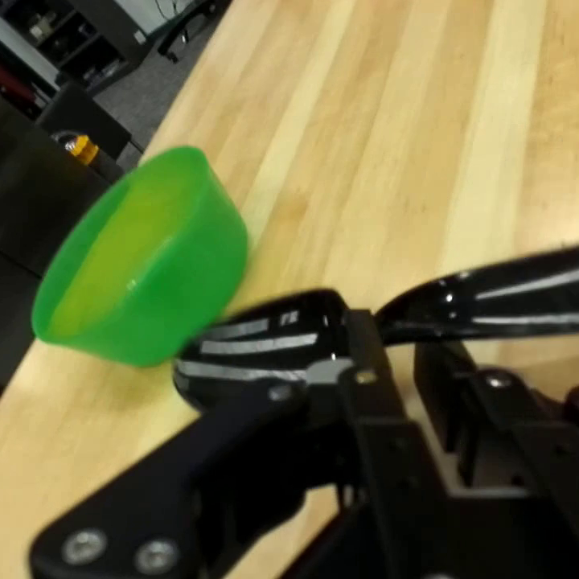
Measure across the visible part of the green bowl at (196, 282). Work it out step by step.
True size ≈ 10.4 cm
Opposite edges: (60, 345), (227, 196)
Apparent size = √((227 − 60)² + (345 − 196)²) = 224 px
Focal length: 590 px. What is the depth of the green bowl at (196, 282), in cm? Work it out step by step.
Depth = focal length × true size / apparent size = 590 × 10.4 / 224 = 27.4 cm
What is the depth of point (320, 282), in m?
0.248
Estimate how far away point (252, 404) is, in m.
0.114
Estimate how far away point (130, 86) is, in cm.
489.4
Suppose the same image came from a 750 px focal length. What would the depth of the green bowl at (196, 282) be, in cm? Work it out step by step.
Depth = focal length × true size / apparent size = 750 × 10.4 / 224 = 34.8 cm
